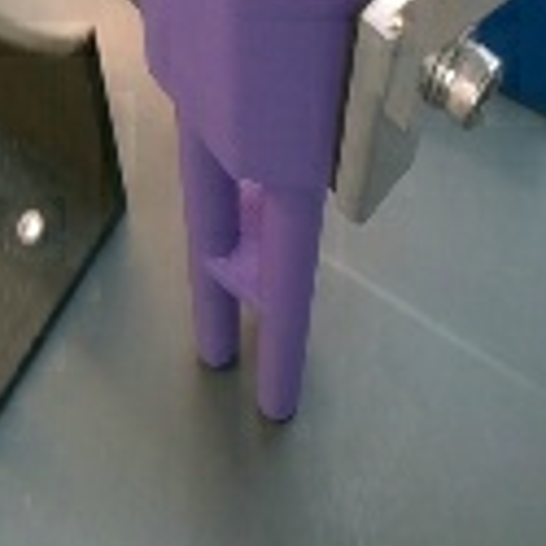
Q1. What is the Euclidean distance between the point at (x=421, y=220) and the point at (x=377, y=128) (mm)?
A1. Roughly 157 mm.

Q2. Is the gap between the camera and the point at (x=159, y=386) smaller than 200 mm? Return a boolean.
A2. False

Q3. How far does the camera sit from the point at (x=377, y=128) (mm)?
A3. It's 125 mm away.

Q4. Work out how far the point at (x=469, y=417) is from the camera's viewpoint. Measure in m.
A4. It's roughly 0.245 m from the lens.

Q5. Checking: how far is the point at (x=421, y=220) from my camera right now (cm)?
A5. 27.7 cm.

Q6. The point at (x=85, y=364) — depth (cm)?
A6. Roughly 24.9 cm.

